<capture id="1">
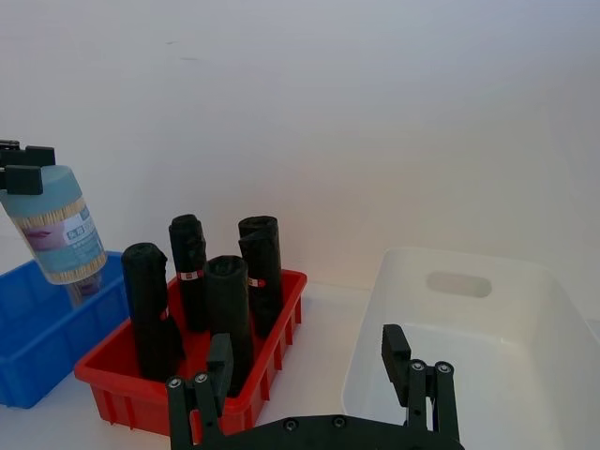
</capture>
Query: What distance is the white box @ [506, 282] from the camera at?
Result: 44.7 centimetres from the camera.
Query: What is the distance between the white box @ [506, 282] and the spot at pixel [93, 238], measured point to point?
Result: roughly 44.9 centimetres
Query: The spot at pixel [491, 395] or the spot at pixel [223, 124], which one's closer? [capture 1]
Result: The spot at pixel [491, 395] sits closer.
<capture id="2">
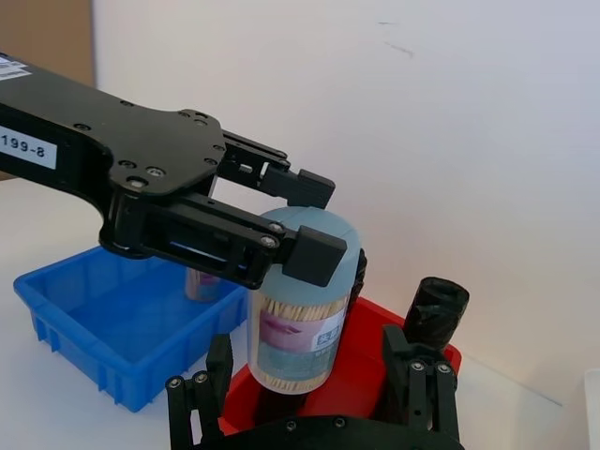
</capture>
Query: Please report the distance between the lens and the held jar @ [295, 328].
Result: Its depth is about 15.6 centimetres.
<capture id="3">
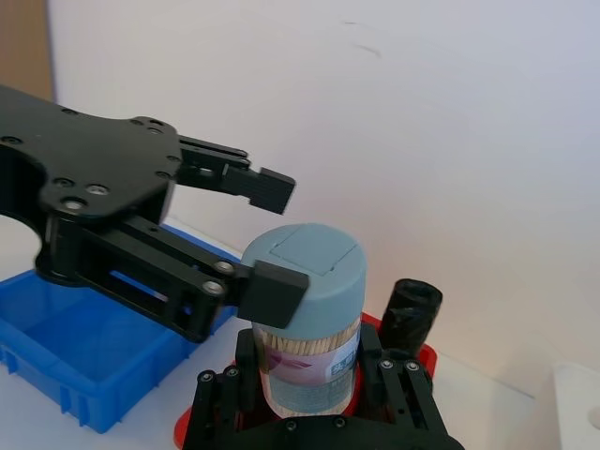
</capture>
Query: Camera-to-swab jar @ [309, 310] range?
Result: I'd estimate 11.7 centimetres.
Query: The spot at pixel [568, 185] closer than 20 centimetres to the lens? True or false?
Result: False.
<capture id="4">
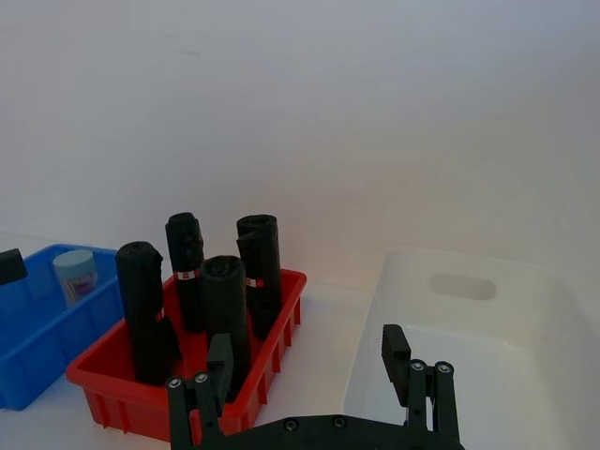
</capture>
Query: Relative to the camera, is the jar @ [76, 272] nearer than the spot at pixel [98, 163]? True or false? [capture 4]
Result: True.
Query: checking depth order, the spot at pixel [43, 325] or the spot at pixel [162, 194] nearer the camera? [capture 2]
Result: Pretty sure it's the spot at pixel [162, 194].
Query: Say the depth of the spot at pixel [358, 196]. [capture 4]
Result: It's roughly 54.0 centimetres from the lens.
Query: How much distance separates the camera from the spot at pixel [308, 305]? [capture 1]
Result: That's 56.7 centimetres.
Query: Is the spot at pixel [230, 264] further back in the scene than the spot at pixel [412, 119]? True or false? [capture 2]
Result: False.
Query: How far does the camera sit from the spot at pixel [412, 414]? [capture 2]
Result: 10.6 centimetres or so.
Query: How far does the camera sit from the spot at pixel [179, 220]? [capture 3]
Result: Maybe 68.2 centimetres.
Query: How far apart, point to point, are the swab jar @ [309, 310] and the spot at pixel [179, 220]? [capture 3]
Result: Estimated: 60.8 centimetres.
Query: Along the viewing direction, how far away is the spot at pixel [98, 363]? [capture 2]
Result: I'd estimate 32.0 centimetres.
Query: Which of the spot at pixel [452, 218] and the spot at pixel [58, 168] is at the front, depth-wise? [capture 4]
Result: It looks like the spot at pixel [452, 218] is nearer.
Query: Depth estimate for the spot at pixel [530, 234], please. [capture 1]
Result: It's 49.9 centimetres away.
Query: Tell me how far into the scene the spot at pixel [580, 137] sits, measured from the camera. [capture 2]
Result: It's roughly 37.3 centimetres from the lens.
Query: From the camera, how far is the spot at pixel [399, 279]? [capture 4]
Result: 47.5 centimetres or so.
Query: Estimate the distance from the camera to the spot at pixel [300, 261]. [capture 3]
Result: Approximately 12.9 centimetres.
